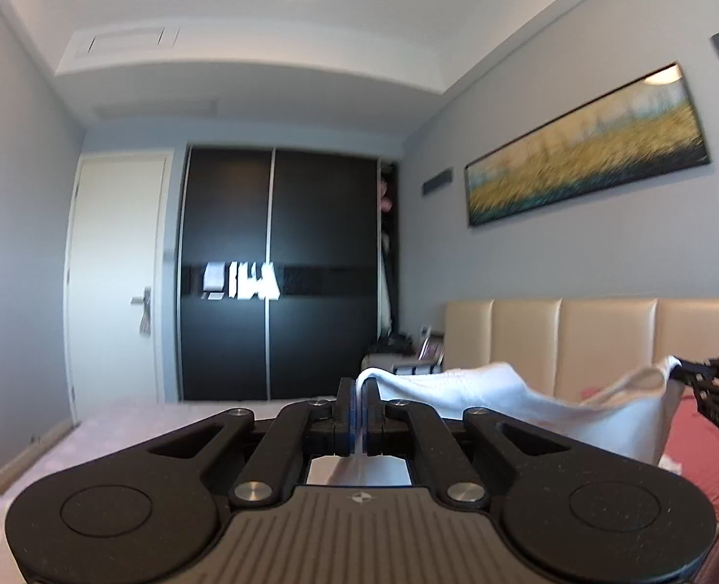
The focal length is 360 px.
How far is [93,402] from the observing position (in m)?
2.15

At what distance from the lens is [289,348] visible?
2718 mm

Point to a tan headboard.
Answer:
(577,335)

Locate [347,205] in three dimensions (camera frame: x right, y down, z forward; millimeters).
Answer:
(-102, -711, 2906)

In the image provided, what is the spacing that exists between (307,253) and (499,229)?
59.13 inches

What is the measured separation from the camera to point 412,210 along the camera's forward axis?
9.370 feet

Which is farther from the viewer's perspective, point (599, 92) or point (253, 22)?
point (253, 22)

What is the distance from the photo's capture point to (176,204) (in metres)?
2.43

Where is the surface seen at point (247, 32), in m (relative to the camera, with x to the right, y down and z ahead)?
(-0.698, -1.615, 1.737)

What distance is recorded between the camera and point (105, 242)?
2.23 metres

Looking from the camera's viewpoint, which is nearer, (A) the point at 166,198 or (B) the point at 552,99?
(B) the point at 552,99

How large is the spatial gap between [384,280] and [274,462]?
2936 millimetres

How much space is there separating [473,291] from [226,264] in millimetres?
1768

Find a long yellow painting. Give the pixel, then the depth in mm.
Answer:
(587, 146), 1219 mm

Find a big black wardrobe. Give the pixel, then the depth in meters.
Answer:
[281, 277], 2.720 meters

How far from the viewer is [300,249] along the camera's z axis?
2.77 m

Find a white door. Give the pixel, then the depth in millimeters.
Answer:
(116, 277), 2260 millimeters

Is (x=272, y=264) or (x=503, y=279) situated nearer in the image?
(x=503, y=279)

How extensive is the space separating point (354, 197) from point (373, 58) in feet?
3.92

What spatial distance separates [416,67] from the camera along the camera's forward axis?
2.11 metres

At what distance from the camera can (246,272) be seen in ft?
8.66
